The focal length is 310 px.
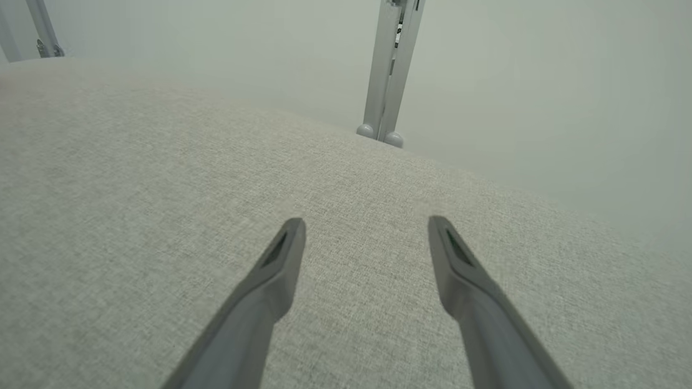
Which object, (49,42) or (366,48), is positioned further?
(49,42)

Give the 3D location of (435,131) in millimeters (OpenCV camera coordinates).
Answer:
(183, -127, 624)

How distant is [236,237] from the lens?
179mm

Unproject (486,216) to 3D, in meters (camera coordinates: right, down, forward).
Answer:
(0.108, 0.017, 0.233)

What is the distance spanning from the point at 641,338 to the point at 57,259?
0.316m

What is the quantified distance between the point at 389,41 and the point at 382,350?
564 mm

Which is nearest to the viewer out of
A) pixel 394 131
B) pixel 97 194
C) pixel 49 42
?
pixel 97 194

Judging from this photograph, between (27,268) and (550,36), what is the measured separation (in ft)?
2.115

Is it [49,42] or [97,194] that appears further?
[49,42]

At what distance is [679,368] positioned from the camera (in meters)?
0.146

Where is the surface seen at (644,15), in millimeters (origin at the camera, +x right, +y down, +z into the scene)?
(428, -257, 412)

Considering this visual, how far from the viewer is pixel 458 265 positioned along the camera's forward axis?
0.081 metres

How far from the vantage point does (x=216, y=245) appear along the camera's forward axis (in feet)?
0.563

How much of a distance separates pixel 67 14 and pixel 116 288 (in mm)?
1116

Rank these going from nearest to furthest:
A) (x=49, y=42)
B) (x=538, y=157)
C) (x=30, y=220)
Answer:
(x=30, y=220) < (x=538, y=157) < (x=49, y=42)

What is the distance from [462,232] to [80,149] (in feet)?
0.951

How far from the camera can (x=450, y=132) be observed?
613 millimetres

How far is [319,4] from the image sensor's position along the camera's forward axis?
58.4 centimetres

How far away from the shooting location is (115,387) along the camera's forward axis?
4.43 inches

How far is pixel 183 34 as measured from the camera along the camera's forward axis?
2.417ft

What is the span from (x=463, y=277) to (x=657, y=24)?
0.598 m

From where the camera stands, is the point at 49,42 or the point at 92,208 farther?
the point at 49,42

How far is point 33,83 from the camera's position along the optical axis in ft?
1.114
